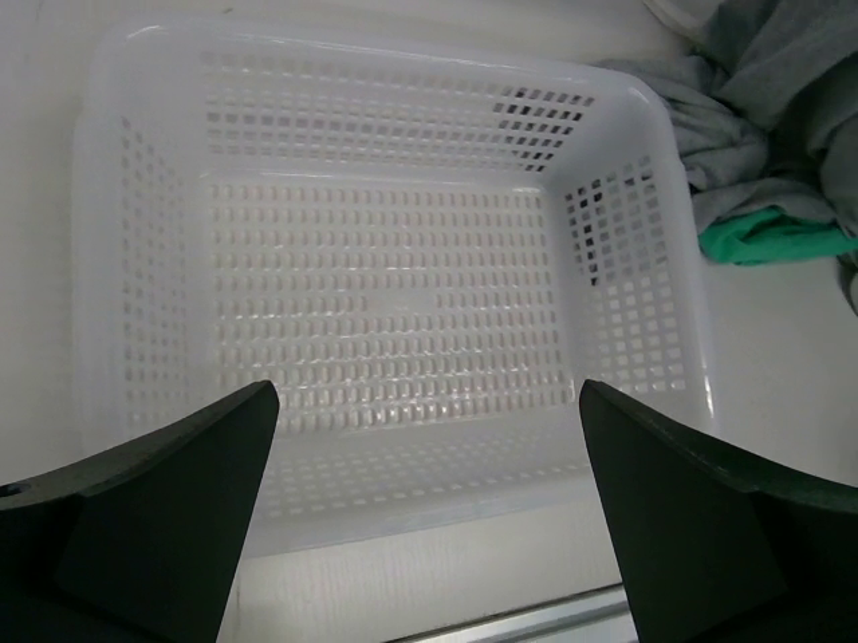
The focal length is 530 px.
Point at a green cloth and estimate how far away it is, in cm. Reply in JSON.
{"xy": [764, 235], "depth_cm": 48.3}
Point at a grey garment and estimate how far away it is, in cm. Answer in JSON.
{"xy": [764, 110], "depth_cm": 48.0}
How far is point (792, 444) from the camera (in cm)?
48.5
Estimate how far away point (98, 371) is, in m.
0.225
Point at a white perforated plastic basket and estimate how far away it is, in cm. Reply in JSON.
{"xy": [424, 237], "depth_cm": 39.2}
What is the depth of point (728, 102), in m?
0.493
